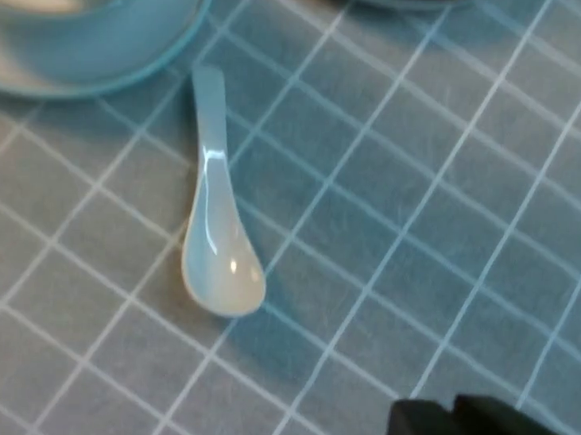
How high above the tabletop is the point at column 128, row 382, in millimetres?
0 millimetres.
